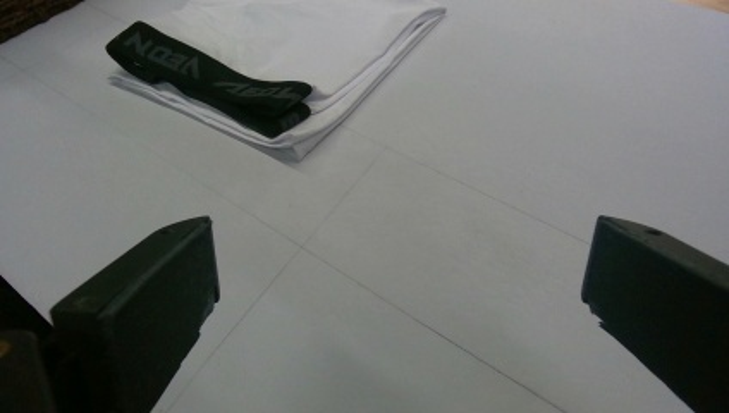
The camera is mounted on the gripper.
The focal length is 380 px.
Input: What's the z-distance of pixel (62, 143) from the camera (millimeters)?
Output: 265 mm.
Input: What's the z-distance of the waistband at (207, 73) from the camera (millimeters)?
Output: 271 mm.
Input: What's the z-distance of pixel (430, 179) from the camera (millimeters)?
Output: 242 mm.
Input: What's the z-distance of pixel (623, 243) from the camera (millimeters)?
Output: 78 mm.
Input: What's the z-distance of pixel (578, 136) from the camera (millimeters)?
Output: 261 mm.
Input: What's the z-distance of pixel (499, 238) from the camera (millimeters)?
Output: 219 mm.
